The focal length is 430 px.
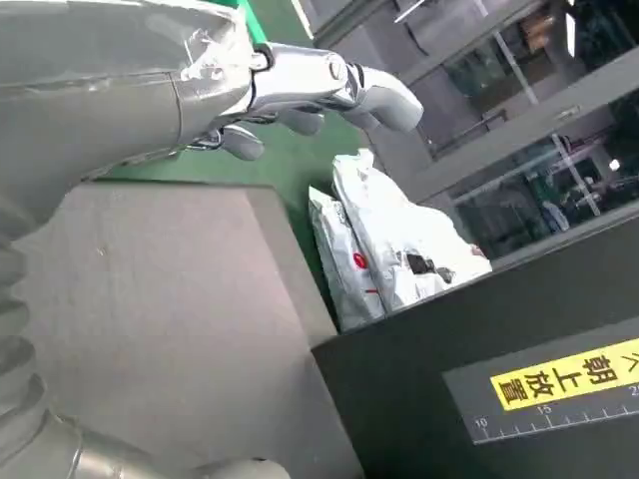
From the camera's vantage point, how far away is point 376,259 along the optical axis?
1.324 ft

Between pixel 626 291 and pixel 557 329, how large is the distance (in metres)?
0.039

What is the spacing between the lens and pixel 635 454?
8.65 inches

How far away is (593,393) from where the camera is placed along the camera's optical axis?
0.749 ft

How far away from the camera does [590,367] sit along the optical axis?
0.229 meters

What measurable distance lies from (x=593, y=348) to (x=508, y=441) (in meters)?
0.075

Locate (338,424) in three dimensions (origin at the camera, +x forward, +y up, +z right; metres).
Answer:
(0.312, -0.136, 0.014)

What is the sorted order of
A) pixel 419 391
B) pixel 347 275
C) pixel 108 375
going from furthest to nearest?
pixel 347 275 > pixel 419 391 > pixel 108 375

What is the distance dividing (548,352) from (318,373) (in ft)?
0.521

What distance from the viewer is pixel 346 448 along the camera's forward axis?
1.005 ft

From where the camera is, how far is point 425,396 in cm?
27.8

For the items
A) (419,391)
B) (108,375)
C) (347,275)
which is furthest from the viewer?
(347,275)

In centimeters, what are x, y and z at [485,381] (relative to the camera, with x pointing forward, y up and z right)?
(25.8, -8.6, 10.1)

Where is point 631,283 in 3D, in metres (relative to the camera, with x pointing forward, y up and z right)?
(0.218, -0.023, 0.160)

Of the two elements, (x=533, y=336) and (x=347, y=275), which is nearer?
(x=533, y=336)

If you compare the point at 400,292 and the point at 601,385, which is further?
the point at 400,292

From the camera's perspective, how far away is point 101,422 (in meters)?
0.188

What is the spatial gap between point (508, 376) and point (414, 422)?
7.1cm

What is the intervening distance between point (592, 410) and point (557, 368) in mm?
27

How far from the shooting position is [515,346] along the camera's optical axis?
0.248 meters

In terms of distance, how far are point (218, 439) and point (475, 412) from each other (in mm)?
155

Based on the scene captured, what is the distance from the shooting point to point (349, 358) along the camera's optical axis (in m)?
0.309

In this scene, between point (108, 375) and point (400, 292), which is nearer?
point (108, 375)
